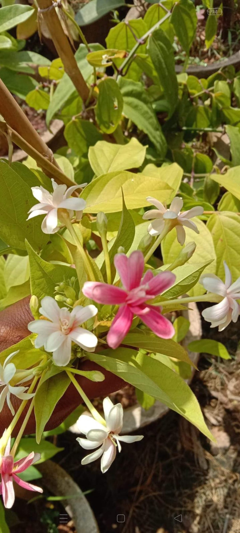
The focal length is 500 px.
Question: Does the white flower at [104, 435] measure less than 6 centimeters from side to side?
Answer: yes

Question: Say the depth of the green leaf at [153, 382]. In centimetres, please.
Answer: about 23.5 centimeters

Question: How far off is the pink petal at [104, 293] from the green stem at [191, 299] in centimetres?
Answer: about 7.2 centimeters

